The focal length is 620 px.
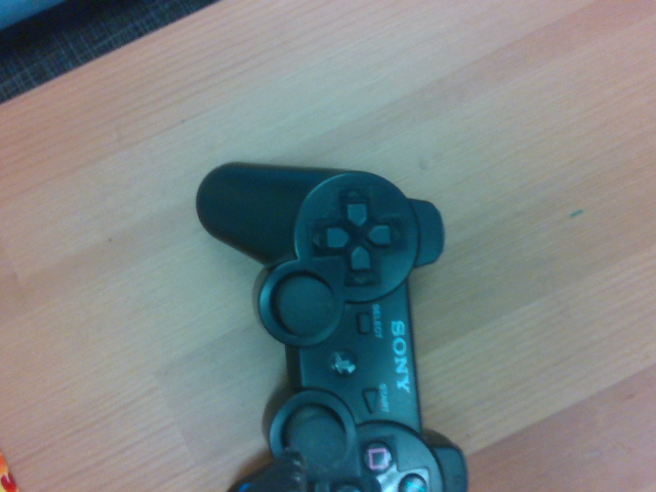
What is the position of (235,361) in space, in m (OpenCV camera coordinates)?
(-0.036, 0.046, 0.237)

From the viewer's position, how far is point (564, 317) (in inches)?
9.55

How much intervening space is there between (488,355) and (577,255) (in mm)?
52

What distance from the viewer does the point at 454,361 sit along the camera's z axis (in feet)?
0.790

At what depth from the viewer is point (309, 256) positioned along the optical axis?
0.613ft

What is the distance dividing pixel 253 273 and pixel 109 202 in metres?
0.061

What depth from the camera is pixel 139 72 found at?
0.240 m

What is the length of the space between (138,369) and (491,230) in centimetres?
14.5

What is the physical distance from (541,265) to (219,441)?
0.140 meters

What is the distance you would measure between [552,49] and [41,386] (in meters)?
0.235

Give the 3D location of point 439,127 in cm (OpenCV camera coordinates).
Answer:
(4.3, -4.4, 24.4)

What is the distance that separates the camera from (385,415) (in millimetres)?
195

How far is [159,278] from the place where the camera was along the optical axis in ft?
0.777

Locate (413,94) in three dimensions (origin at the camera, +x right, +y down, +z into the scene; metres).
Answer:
(0.033, -0.057, 0.244)

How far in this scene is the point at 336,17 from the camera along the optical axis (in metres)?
0.244

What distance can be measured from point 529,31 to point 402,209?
0.107 m

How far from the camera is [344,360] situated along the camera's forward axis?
0.194 meters

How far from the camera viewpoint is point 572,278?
0.243 m
